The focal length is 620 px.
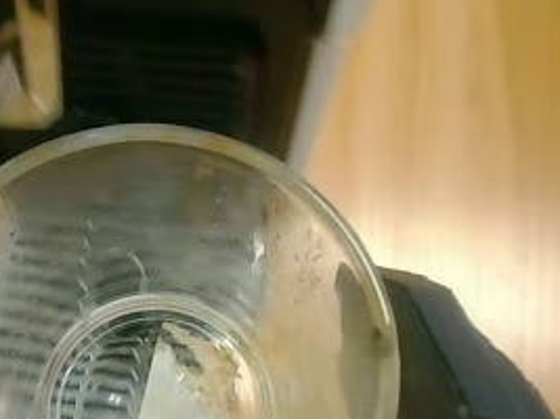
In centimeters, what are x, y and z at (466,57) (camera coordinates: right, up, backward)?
(6.6, 5.3, -26.7)

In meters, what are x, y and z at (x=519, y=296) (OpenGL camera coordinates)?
(0.078, -0.030, -0.229)

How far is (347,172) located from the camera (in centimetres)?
24.2

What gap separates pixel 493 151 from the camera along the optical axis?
0.251 m

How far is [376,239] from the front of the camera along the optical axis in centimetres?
23.2

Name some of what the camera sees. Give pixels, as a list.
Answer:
- clear glass (137, 323)

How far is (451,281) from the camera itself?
0.229 meters

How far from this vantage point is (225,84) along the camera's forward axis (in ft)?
0.441

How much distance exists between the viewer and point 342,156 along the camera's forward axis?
0.804 feet

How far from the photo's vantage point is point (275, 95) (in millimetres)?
140

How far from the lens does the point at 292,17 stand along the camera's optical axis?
4.62 inches

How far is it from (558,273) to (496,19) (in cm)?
10.1

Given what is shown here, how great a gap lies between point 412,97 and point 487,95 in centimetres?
2.6
